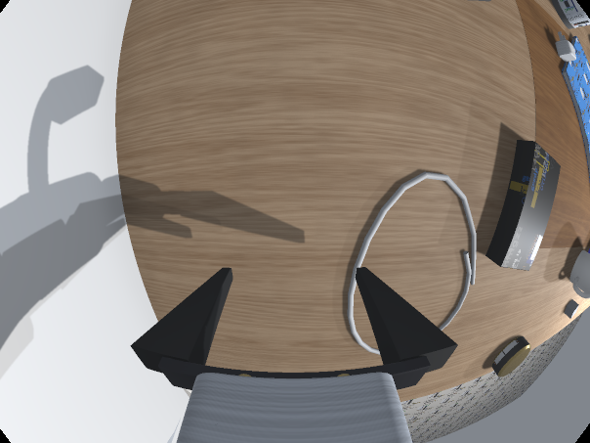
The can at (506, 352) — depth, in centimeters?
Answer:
21.5
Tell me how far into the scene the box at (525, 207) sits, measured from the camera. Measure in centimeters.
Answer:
12.8
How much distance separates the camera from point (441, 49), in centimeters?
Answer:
11.7
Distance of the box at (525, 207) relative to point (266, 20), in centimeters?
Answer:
27.2
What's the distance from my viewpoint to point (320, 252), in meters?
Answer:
0.176
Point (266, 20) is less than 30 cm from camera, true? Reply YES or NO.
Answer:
YES
